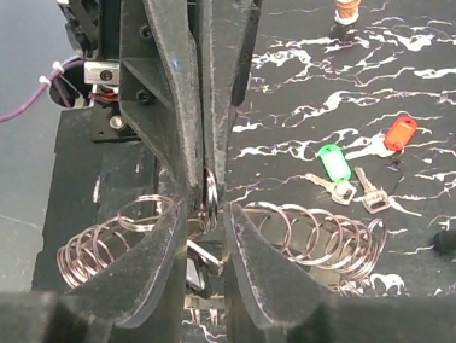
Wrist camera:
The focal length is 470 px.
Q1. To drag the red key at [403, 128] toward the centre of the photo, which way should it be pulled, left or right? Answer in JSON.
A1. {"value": "left"}

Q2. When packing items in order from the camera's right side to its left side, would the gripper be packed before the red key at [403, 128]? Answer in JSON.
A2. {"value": "no"}

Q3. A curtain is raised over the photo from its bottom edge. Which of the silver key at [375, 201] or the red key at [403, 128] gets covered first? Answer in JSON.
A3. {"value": "the silver key"}

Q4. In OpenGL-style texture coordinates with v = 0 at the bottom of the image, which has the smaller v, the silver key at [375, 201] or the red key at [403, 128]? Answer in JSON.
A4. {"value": "the silver key"}

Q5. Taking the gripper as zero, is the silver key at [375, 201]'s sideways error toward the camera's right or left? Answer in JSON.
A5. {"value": "right"}

